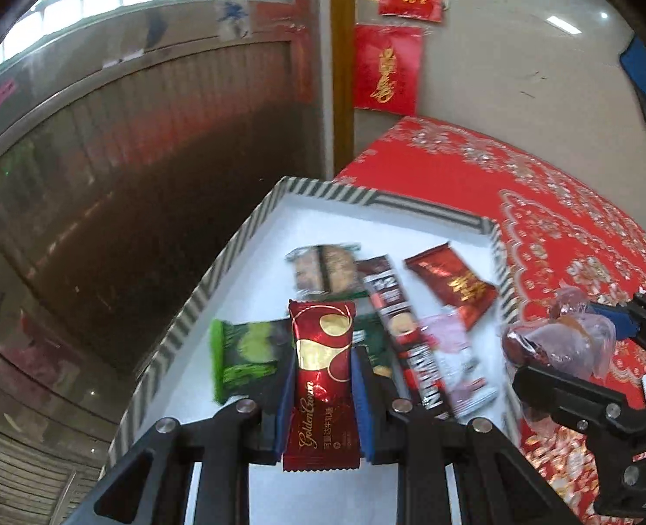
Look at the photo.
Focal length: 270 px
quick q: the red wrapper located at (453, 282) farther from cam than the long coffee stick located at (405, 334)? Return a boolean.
True
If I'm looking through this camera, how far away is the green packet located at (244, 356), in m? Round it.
0.14 metres.
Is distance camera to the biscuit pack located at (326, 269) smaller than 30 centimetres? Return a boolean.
True
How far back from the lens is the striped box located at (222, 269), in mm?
195 millimetres.
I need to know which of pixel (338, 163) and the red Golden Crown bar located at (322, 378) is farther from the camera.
Pixel (338, 163).
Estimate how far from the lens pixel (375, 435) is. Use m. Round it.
0.07 metres.
